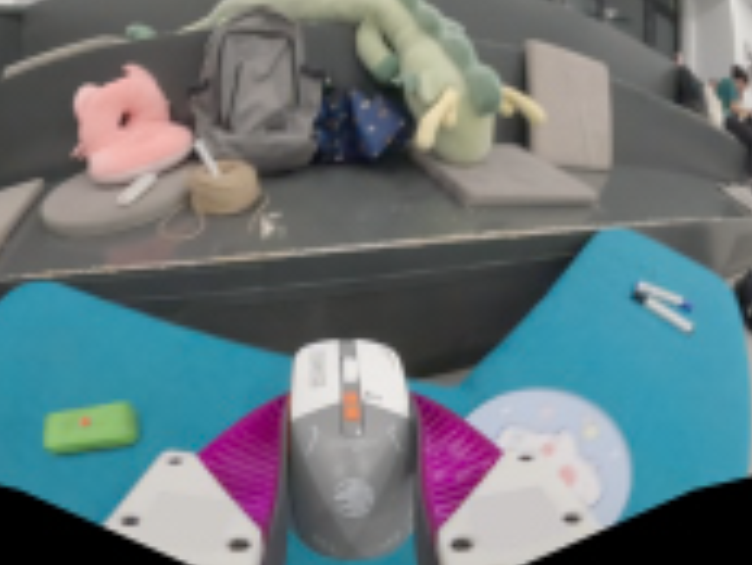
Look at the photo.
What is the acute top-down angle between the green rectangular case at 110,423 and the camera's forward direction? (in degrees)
60

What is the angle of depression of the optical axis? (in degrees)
34

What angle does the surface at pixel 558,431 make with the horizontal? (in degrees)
2

